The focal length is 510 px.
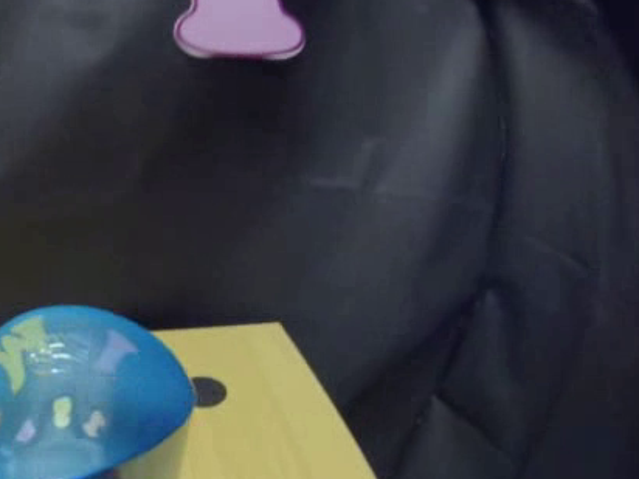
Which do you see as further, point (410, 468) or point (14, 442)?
point (410, 468)

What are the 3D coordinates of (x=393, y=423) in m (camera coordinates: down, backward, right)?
(0.373, -0.863, 0.166)

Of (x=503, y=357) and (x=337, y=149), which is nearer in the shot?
(x=337, y=149)

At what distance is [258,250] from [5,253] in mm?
328

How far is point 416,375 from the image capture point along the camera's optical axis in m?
0.84

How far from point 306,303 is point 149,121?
34.6 centimetres

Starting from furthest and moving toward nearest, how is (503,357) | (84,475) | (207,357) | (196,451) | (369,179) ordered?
(503,357) → (369,179) → (207,357) → (196,451) → (84,475)

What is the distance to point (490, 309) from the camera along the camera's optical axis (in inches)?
32.82

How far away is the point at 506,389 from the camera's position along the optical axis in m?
0.80

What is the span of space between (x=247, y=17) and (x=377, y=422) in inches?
29.72

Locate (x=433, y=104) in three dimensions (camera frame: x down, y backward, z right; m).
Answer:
(-0.225, -0.690, 0.189)

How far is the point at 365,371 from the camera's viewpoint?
2.536 feet

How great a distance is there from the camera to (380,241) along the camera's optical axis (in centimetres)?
70.3

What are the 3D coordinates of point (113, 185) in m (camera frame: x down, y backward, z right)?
(-0.078, -0.536, -0.237)

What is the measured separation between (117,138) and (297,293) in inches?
13.10

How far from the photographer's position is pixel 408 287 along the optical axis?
750 millimetres

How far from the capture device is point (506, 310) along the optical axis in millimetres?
811

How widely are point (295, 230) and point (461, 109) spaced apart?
35.3cm

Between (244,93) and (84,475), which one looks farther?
(244,93)

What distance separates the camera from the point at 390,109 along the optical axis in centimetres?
66.2

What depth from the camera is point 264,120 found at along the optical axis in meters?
0.59

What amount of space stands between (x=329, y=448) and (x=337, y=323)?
0.983 feet

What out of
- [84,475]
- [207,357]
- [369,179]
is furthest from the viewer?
[369,179]
